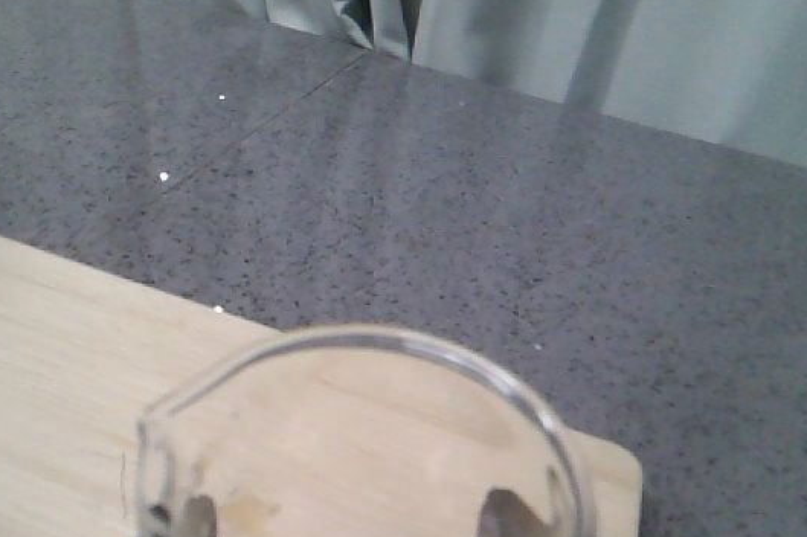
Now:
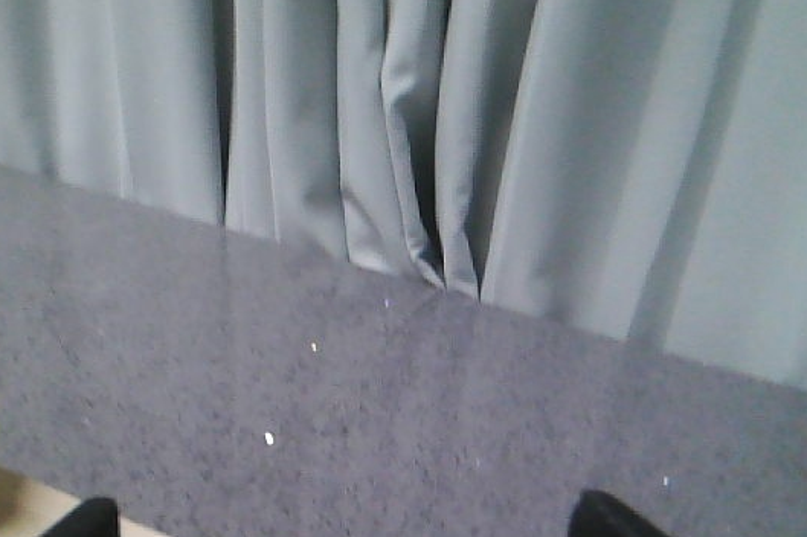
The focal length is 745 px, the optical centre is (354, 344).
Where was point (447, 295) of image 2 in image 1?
[375, 56]
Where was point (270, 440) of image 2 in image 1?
[165, 178]
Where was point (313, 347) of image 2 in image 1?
[220, 97]
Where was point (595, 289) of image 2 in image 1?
[533, 46]
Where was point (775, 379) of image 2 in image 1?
[712, 139]
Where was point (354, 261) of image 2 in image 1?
[274, 20]
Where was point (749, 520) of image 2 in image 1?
[669, 256]
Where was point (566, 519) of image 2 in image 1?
[481, 252]
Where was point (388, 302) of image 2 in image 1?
[308, 60]
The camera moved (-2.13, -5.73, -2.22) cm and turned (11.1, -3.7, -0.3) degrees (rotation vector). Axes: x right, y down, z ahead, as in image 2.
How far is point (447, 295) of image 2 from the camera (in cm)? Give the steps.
In image 1: (375, 56)
Lens distortion: small
With the camera's turn undone = (375, 56) rotated by (-11.1, 3.7, 0.3) degrees = (422, 212)
Disparity in y = 212 − 295 = -83 px
Pixels from centre = 212 − 344 = -132 px
Depth = (focal length × move down − pixels from centre × move ahead) ÷ disparity = (745 × (-5.73) − (-132) × (-2.22)) ÷ (-83) = (-4268.85 − 293.04) ÷ (-83) = -4561.89 ÷ (-83) = 55.0 cm
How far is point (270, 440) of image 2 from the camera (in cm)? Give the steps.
In image 1: (165, 178)
Lens distortion: small
With the camera's turn undone = (165, 178) rotated by (-11.1, 3.7, 0.3) degrees = (220, 325)
Disparity in y = 325 − 440 = -115 px
Pixels from centre = 325 − 344 = -19 px
Depth = (focal length × move down − pixels from centre × move ahead) ÷ disparity = (745 × (-5.73) − (-19) × (-2.22)) ÷ (-115) = (-4268.85 − 42.18) ÷ (-115) = -4311.03 ÷ (-115) = 37.5 cm
